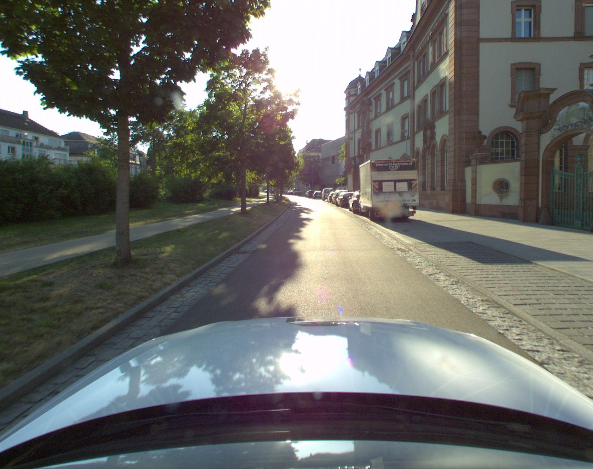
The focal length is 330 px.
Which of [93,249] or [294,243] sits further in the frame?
[294,243]

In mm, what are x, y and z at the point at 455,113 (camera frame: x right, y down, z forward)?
(9992, -7456, 19698)

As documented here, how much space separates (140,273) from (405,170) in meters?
13.3

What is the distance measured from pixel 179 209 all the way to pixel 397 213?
1381 centimetres

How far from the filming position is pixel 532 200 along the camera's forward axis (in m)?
14.8

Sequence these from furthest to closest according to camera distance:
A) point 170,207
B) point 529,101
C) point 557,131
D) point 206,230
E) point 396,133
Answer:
point 396,133, point 170,207, point 529,101, point 557,131, point 206,230

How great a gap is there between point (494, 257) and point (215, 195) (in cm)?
3205

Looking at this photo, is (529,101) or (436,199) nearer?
(529,101)

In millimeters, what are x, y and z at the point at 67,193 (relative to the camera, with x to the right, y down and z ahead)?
(-8364, -1498, 12402)

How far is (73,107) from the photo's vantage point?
5.54 m

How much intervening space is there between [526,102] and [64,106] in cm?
1762

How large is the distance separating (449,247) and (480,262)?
196cm

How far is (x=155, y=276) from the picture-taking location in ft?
19.9

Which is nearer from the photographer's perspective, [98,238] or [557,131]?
[98,238]

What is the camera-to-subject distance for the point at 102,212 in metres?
16.3

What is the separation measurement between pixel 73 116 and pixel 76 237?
540 centimetres

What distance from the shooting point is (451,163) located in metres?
20.6

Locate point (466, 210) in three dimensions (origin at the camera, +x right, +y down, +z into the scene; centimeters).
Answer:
(1043, -150, 2005)

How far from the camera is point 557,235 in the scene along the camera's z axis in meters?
10.3

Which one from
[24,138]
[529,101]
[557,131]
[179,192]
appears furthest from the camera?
[24,138]

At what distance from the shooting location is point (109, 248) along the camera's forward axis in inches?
332

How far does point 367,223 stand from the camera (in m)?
16.2

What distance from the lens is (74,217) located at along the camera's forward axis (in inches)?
557
